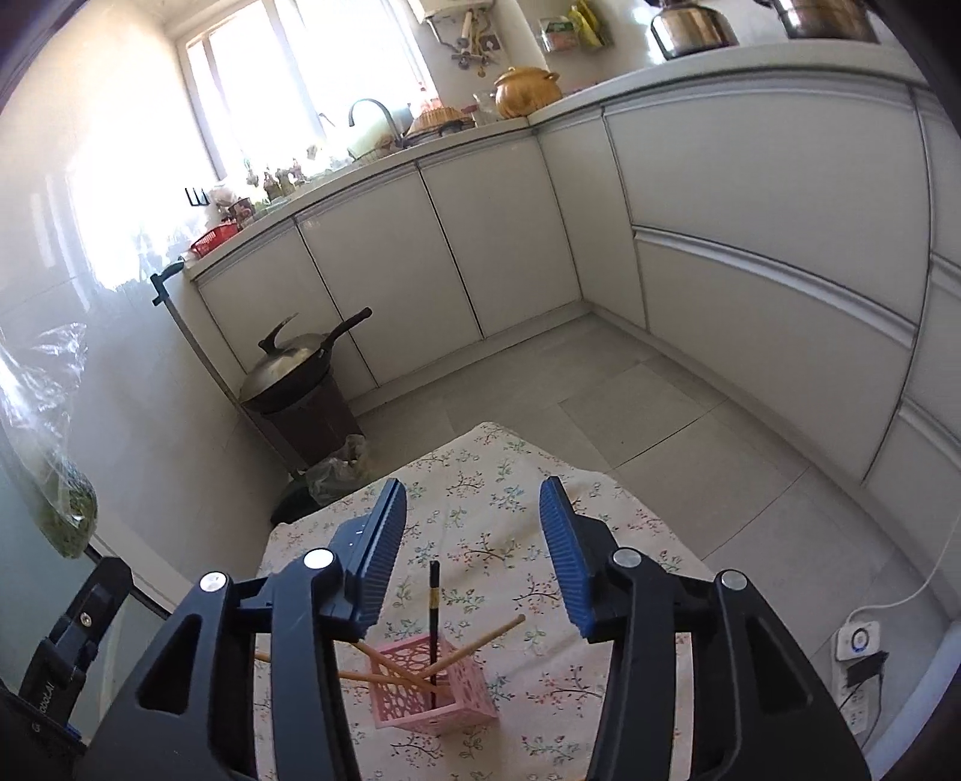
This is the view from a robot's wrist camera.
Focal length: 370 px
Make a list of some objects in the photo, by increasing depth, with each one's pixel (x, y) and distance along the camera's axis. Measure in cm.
- pink plastic basket: [469, 703]; 21.5 cm
- clear plastic bag: [346, 471]; 82.8 cm
- orange ceramic pot: [522, 91]; 84.6 cm
- red plastic basket: [215, 237]; 93.2 cm

